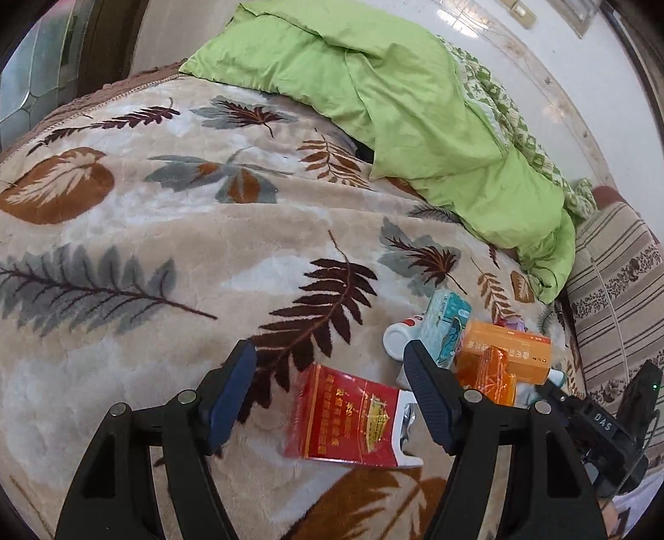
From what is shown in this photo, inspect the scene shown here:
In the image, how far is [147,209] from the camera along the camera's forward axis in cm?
16.0

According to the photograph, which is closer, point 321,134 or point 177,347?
point 177,347

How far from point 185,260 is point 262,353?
0.080 meters

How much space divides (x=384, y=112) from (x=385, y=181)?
0.118 meters

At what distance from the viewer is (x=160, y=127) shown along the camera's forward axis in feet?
0.793

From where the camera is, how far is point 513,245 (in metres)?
0.516

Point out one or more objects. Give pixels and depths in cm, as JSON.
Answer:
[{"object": "bed", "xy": [164, 232], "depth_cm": 15.5}, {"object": "red packet", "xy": [349, 417], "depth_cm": 12.6}]

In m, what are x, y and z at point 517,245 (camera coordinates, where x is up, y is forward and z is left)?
(0.064, 0.516, -0.455)

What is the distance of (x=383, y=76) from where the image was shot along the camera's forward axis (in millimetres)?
342

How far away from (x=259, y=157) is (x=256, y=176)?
0.188ft

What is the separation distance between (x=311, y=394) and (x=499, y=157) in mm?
585

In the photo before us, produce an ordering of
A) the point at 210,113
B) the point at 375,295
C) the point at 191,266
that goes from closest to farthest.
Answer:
1. the point at 191,266
2. the point at 375,295
3. the point at 210,113

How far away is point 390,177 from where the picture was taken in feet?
1.389

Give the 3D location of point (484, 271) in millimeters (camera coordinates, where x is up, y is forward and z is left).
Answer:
(-2, 402, -268)

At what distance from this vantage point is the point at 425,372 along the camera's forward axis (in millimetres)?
84

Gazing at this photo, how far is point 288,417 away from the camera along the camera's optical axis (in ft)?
0.426

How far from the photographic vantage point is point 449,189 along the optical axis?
1.540 ft

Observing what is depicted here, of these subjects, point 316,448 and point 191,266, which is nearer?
point 316,448
